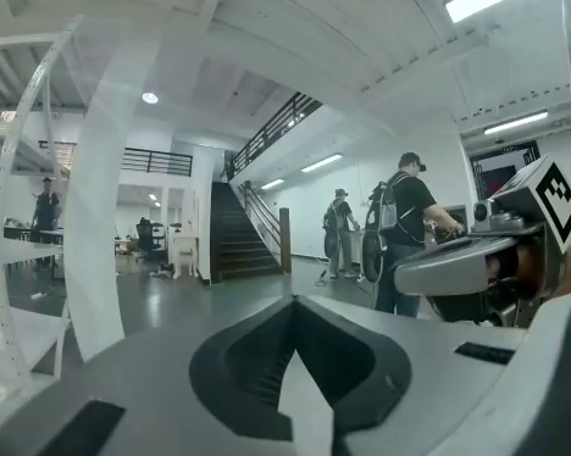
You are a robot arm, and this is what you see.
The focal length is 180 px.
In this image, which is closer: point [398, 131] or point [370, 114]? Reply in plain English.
Point [370, 114] is nearer.
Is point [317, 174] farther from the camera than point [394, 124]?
Yes
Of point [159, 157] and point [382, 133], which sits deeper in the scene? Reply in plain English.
Point [159, 157] is farther.
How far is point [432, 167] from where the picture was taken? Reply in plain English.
Maybe 7.7 feet.
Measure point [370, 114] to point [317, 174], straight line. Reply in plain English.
I'd say 8.3 feet.
